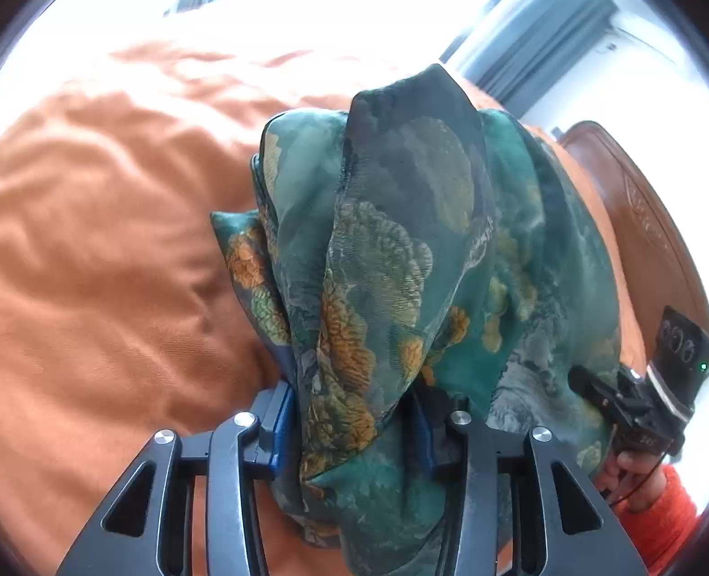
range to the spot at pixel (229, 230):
4.8 inches
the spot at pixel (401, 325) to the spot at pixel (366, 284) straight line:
0.6 inches
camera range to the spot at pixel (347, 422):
3.1 inches
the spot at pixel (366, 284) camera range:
2.9 inches
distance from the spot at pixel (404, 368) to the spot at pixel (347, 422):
1.0 inches
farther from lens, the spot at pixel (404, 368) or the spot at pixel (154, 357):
the spot at pixel (154, 357)
